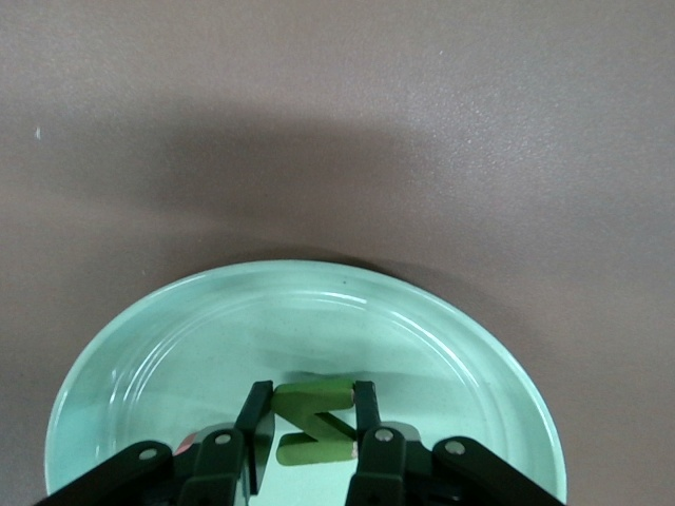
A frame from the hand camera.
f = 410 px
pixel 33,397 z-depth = 18 cm
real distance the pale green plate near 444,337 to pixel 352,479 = 7 cm
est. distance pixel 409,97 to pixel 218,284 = 9 cm
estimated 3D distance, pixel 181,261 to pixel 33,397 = 10 cm
